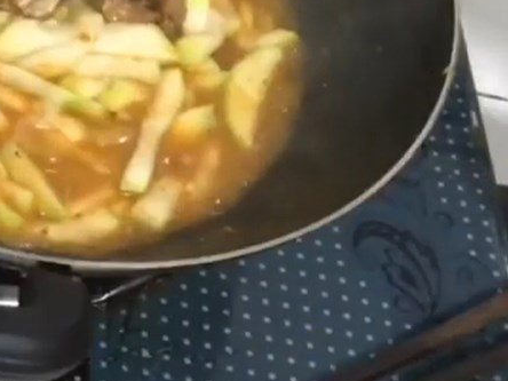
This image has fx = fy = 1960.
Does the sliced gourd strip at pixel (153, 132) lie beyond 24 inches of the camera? yes
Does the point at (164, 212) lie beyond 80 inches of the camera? no
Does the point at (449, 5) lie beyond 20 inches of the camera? yes
